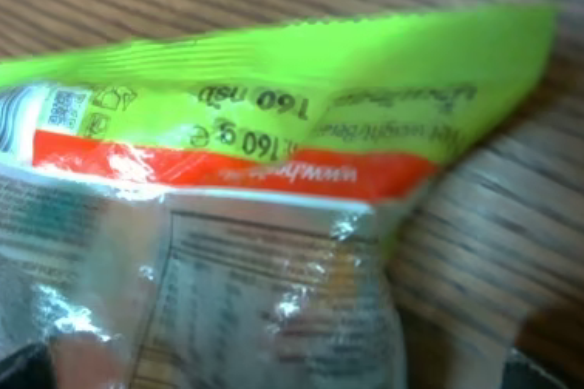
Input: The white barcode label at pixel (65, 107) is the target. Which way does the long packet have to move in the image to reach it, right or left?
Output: left
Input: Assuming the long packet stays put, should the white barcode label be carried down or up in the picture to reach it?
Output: down
